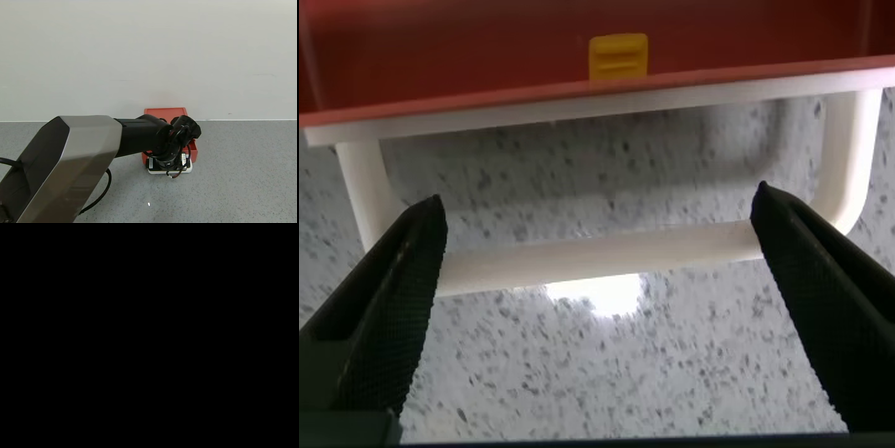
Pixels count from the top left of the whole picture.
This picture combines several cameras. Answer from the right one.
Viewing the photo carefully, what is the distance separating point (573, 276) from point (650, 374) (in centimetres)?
8.3

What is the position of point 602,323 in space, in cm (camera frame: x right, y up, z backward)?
(0.2, -4.3, -17.3)

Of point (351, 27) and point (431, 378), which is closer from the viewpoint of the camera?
point (351, 27)

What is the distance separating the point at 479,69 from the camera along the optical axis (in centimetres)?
12.6

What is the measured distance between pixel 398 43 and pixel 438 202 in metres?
0.06

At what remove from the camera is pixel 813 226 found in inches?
3.87

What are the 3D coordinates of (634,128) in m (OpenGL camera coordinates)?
(0.014, 0.035, -0.150)

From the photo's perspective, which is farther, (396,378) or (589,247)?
(589,247)

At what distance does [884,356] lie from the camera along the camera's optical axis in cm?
7.2

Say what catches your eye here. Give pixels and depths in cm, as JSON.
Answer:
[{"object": "handle bar", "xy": [551, 259], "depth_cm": 12.5}]

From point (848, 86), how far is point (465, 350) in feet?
0.53

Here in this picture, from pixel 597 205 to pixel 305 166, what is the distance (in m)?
0.11

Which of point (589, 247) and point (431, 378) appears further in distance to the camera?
point (431, 378)

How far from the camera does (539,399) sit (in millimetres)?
180

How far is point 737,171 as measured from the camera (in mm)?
161

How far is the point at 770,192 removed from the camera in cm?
11.2

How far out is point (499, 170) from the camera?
0.15 m

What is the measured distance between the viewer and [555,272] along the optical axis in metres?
0.12
